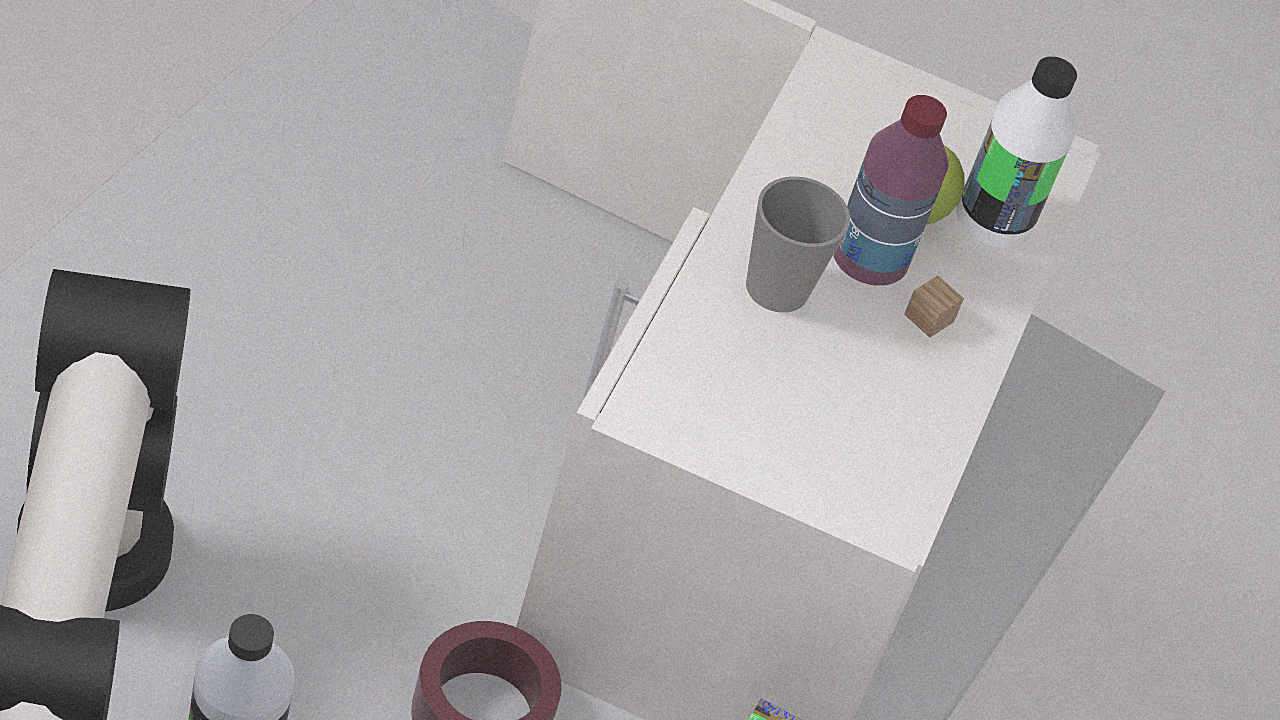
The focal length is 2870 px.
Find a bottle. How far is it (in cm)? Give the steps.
Pixel: (895, 194)
Edges: (858, 175), (934, 203)
Size in pixels = √((934 − 858)² + (203 − 175)²) = 81 px
Physical size ≈ 5.8 cm
Distance = focal length × physical size / size in pixels = 2870 × 5.8 / 81 = 205.5 cm
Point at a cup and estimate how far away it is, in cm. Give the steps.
Pixel: (793, 241)
Edges: (788, 311), (808, 178)
Size in pixels = √((808 − 788)² + (311 − 178)²) = 134 px
Physical size ≈ 9.7 cm
Distance = focal length × physical size / size in pixels = 2870 × 9.7 / 134 = 207.8 cm
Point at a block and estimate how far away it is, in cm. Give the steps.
Pixel: (933, 306)
Edges: (916, 325), (951, 287)
Size in pixels = √((951 − 916)² + (325 − 287)²) = 52 px
Physical size ≈ 3.8 cm
Distance = focal length × physical size / size in pixels = 2870 × 3.8 / 52 = 209.7 cm
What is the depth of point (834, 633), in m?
2.021
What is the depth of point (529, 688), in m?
2.157
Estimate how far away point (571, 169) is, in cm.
249.2
